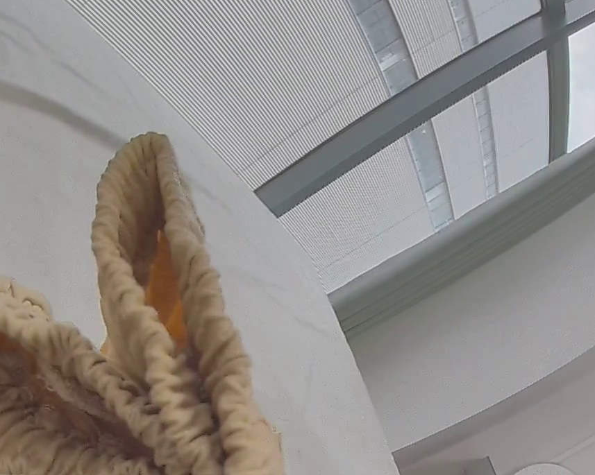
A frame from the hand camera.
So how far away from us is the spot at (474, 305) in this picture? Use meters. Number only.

2.135

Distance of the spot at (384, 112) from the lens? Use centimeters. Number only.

156.3

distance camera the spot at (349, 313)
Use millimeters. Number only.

2113

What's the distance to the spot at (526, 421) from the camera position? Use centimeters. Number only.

210.5

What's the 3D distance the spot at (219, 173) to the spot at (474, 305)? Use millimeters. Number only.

1780

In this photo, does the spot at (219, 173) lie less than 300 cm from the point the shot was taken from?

Yes.

